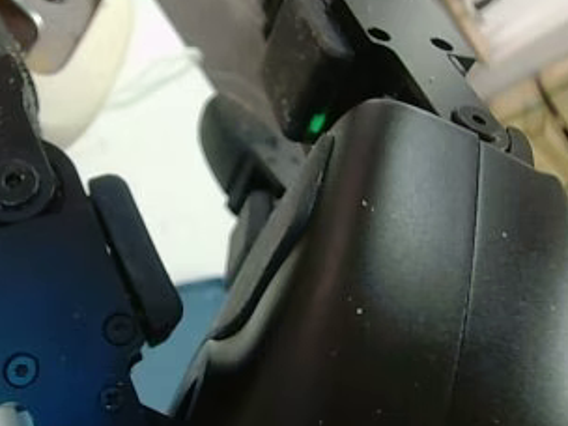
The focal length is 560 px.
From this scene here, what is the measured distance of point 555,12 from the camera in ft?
10.883

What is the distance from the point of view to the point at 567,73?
3.262 meters

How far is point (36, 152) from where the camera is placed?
2.94 inches

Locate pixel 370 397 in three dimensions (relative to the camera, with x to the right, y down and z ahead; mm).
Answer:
(9, 19, 59)

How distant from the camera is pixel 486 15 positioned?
3531 mm

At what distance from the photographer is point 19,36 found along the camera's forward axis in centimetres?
17.2

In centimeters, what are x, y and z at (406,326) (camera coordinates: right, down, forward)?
(1.3, 1.2, 6.4)

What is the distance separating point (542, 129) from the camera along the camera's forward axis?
3.385m

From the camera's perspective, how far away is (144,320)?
0.074m

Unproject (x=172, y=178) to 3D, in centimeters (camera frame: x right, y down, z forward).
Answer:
(-9.8, -3.1, 49.3)

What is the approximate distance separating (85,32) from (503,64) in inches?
142.51

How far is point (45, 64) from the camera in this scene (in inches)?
6.65

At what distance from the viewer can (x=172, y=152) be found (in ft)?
1.692
